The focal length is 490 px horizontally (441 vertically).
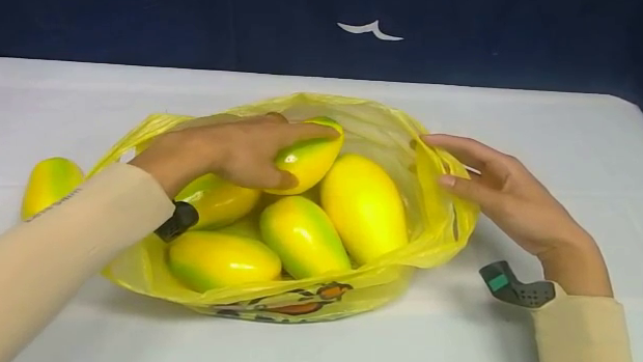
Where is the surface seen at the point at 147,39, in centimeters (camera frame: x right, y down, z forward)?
(-22.2, -20.0, 60.2)

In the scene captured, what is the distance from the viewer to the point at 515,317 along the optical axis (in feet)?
1.742

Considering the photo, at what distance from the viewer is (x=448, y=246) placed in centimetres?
46.2

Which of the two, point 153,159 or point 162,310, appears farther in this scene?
point 162,310

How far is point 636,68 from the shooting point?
0.682 meters

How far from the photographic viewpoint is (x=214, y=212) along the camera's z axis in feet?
1.658

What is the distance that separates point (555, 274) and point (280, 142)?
26.5cm

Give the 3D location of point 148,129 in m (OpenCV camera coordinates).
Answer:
(-0.148, -0.049, 0.410)

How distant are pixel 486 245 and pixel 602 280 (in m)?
0.142

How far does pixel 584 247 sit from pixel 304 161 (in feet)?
0.845

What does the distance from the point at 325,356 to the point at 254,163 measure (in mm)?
221

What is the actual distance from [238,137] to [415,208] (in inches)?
9.17

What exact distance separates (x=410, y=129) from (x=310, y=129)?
10.1 centimetres

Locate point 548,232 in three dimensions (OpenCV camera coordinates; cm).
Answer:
(19.2, 4.7, 44.0)

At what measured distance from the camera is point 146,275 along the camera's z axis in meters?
0.401

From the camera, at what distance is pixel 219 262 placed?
0.462m

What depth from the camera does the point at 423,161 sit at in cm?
48.9

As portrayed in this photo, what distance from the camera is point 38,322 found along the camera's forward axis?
29.4 centimetres

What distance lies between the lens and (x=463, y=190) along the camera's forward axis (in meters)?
0.454
